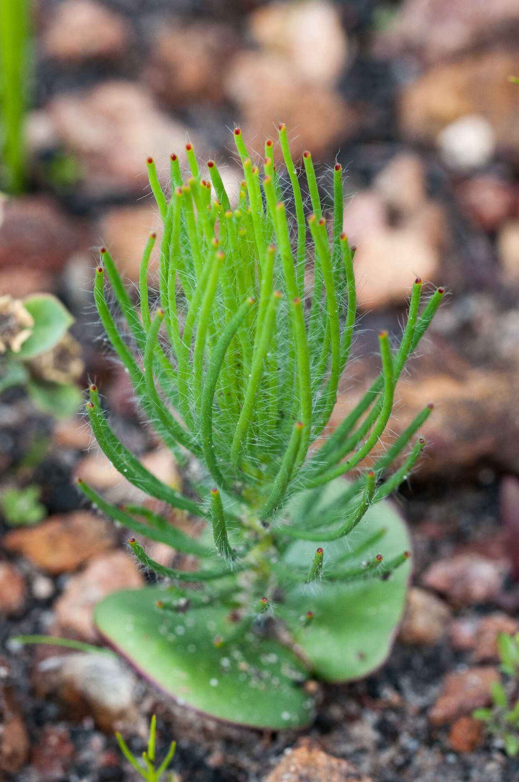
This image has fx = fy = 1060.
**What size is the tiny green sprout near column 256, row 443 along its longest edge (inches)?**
1.7 inches or so.

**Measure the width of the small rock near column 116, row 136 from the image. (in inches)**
I'd say 0.7 inches.

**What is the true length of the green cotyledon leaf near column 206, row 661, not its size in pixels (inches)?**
0.8 inches end to end.

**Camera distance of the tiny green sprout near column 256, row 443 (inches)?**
Looks like 3.0 inches.

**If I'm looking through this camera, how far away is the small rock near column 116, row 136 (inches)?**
The small rock near column 116, row 136 sits about 5.9 inches away.

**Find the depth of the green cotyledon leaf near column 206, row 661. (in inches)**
Close to 3.3 inches.

